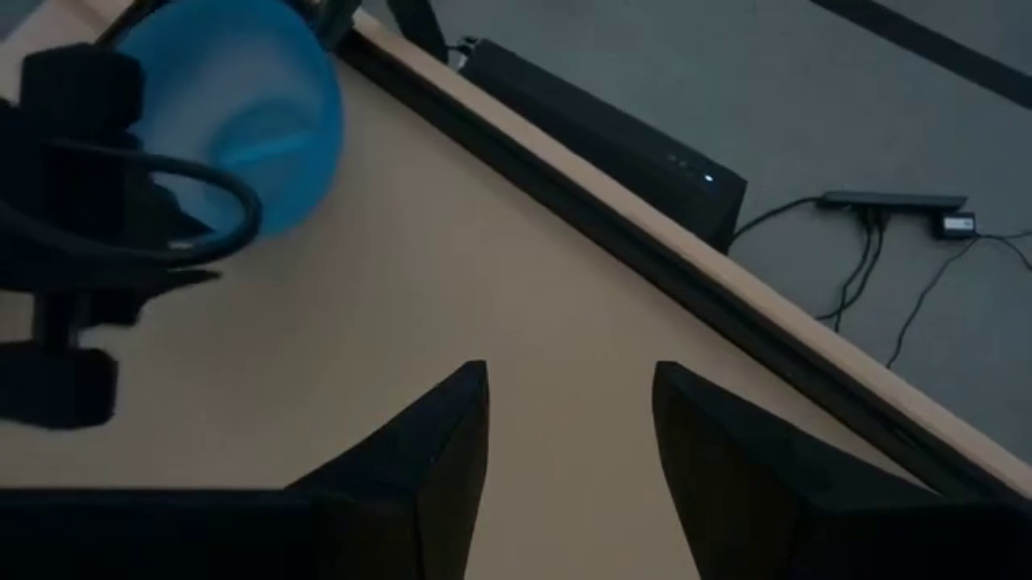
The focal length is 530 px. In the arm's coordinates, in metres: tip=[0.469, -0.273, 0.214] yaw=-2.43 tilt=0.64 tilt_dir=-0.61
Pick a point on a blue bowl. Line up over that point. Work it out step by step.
Blue bowl: at (242, 94)
Going straight down, the gripper lands at: (599, 412)
Error right in the image ≈ -0.261 m
Error up in the image ≈ 0.237 m
Image right, in the arm's axes = (cos(yaw), sin(yaw)) = (cos(-2.43), sin(-2.43)) = (-0.757, -0.653)
Image up, in the arm's axes = (-sin(yaw), cos(yaw)) = (0.653, -0.757)
Move = error right · image right + error up · image up = -0.261 · (-0.757, -0.653) + 0.237 · (0.653, -0.757) = (0.352, -0.009) m
Goal = tip + move = (0.469, -0.273) + (0.352, -0.009) = (0.821, -0.282) m
Distance to move = √(0.352² + (-0.009)²) = 0.352 m
Lined up before moving (within 0.02 m)? 0.352 ≥ 0.02, so no
